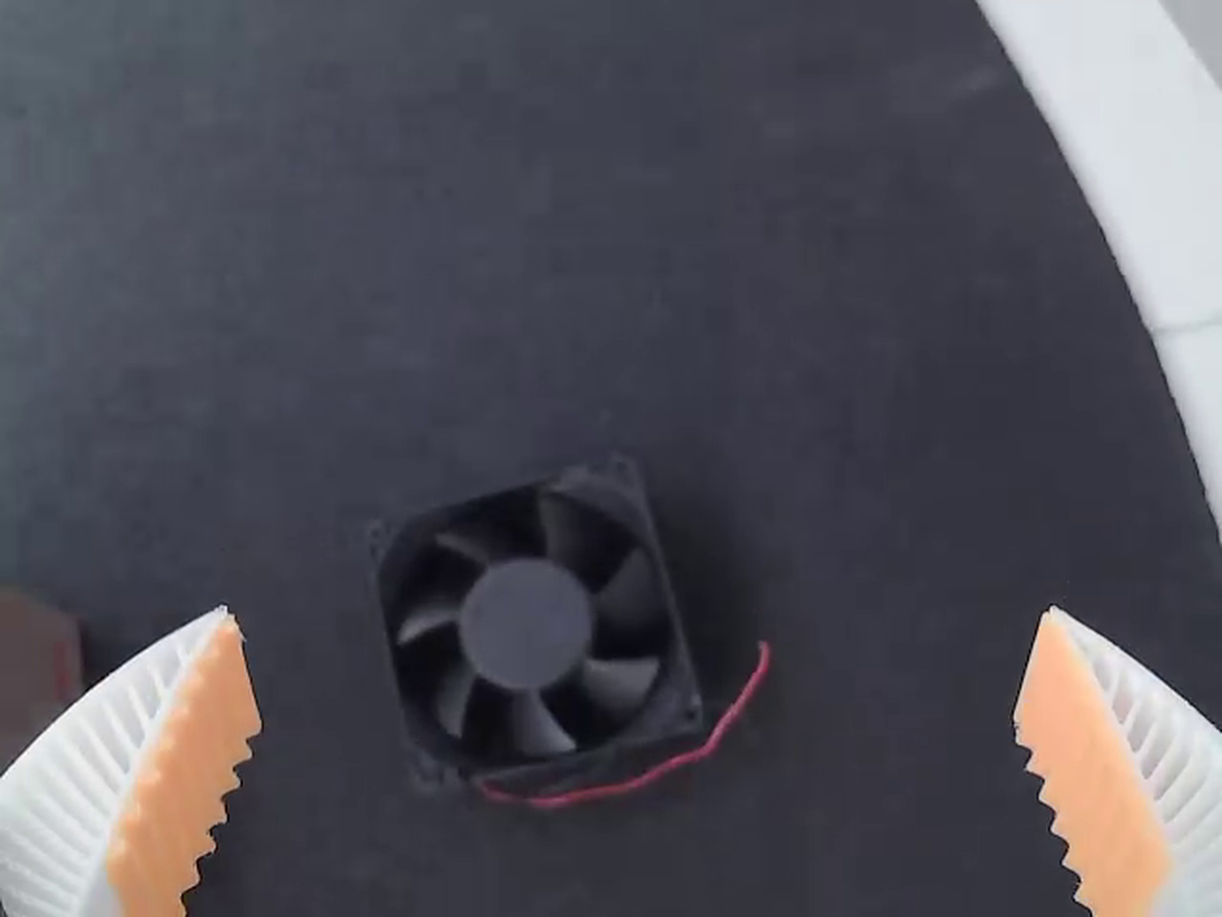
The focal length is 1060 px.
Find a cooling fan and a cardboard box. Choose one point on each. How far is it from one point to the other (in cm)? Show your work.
Cooling fan: at (545, 673), depth ≈ 32.0 cm
Cardboard box: at (41, 639), depth ≈ 33.9 cm
Offset across the image ≈ 19.8 cm
Depth offset = 33.9 - 32.0 = 1.9 cm
Total distance = √(offset across the image² + depth offset²) = √(19.8² + 1.9²) = 19.9 cm
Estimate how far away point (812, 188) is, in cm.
41.0
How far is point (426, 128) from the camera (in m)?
0.442
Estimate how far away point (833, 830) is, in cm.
32.1
